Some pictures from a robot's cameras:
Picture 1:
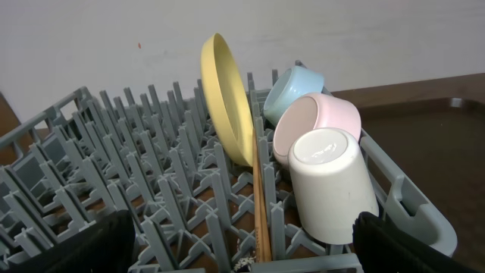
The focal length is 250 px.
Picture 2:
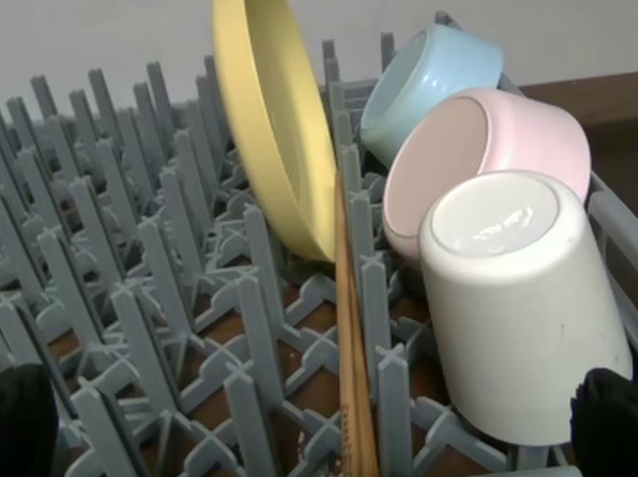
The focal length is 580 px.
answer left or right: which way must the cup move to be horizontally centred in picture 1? left
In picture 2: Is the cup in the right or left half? right
